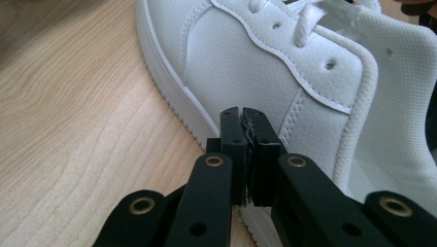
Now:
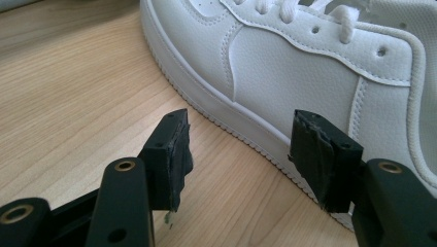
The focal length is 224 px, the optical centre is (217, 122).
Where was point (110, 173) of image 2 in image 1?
on the gripper
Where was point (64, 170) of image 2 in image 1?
out of view
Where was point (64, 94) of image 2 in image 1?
out of view
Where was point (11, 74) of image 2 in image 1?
out of view
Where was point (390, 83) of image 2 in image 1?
moved
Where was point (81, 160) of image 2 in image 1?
out of view
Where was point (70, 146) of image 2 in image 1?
out of view
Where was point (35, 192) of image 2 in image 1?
out of view
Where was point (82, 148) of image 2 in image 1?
out of view
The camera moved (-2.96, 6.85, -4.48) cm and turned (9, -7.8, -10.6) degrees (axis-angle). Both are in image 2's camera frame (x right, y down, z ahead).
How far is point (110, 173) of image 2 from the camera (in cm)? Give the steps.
Same point in image 1: it moves with the camera, so can't triangulate
Estimated depth ~ 6.6 cm
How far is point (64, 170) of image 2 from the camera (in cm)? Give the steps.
Same point in image 1: out of view, so can't triangulate
Estimated depth ~ 12.6 cm
